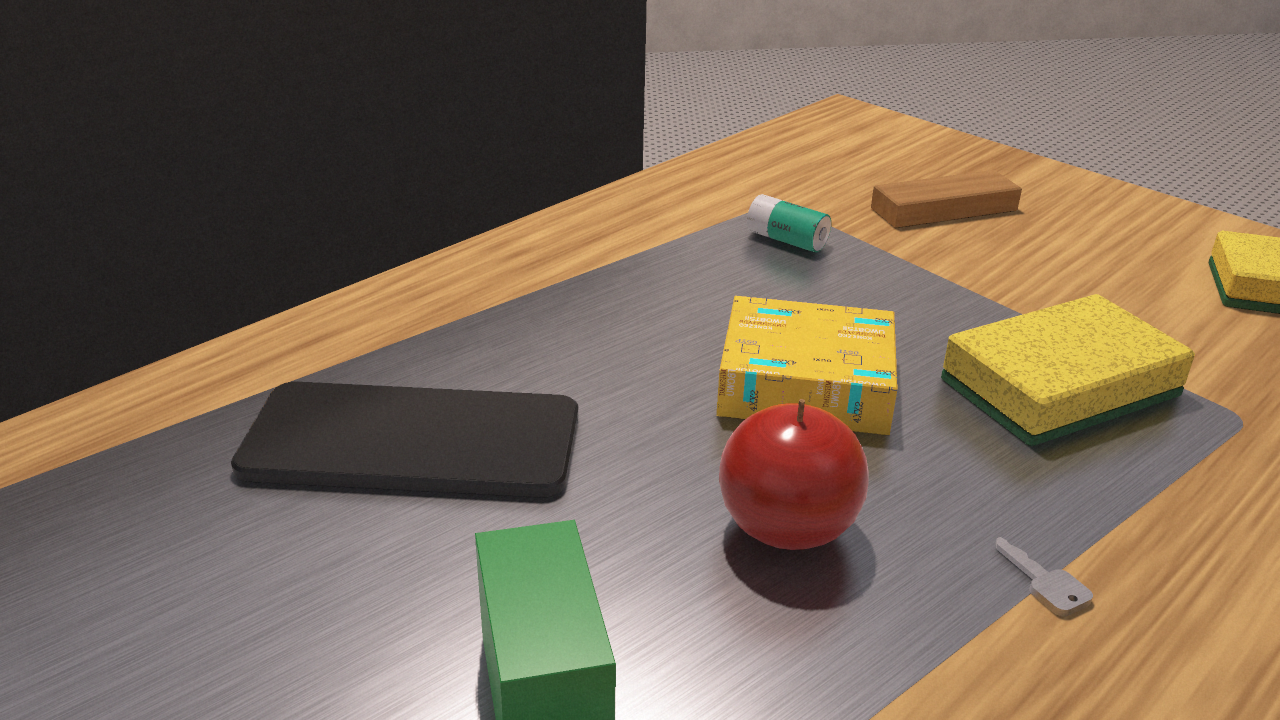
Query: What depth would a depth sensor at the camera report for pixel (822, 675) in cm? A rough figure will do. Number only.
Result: 45
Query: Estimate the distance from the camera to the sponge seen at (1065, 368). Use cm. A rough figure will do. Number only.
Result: 59
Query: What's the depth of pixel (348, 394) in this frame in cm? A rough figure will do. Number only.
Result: 59
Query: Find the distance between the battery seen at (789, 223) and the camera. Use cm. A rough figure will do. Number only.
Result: 75
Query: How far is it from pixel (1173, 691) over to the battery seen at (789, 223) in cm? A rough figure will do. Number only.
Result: 39
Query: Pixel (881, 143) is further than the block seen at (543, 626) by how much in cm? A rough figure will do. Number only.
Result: 53
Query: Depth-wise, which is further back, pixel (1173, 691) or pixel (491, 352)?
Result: pixel (491, 352)
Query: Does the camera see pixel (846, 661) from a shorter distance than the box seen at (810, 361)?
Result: Yes.
